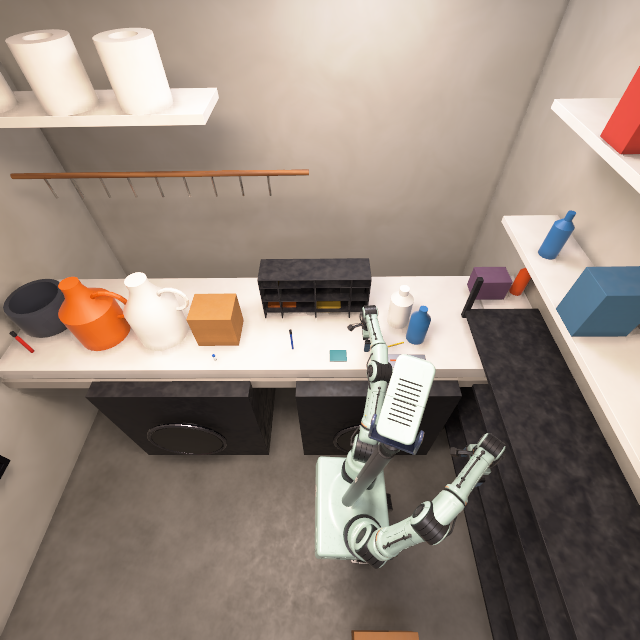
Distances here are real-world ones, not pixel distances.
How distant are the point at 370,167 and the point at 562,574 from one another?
2.23 m

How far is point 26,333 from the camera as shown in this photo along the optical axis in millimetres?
1952

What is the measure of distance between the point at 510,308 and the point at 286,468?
1.73 meters

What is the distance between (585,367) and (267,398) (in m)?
1.77

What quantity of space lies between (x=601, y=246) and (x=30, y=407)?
3054 millimetres

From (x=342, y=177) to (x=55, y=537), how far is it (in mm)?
2887

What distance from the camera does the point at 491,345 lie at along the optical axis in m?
1.82

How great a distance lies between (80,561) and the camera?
82.35 inches

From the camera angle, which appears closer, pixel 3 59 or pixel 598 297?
pixel 598 297

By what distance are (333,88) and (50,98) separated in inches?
53.28

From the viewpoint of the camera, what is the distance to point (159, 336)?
5.991 feet

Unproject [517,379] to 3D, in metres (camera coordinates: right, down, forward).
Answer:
(0.935, 0.282, 1.691)

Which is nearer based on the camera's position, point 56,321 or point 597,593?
point 597,593

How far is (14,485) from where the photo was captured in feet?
6.48

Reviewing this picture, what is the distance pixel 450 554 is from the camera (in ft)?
6.83

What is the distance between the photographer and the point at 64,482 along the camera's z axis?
2.35 metres

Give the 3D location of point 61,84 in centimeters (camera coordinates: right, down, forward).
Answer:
(-92.8, -84.6, 128.3)

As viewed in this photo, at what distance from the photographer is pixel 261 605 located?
76.70 inches

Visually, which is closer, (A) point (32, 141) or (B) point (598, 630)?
(B) point (598, 630)

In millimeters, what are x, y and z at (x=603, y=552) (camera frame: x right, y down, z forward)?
(990, 812, 1248)

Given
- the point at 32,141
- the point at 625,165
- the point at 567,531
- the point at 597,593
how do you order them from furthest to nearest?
the point at 32,141
the point at 567,531
the point at 597,593
the point at 625,165

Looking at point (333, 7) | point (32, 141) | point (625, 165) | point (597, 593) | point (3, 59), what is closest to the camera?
point (625, 165)

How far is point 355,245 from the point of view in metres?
2.83
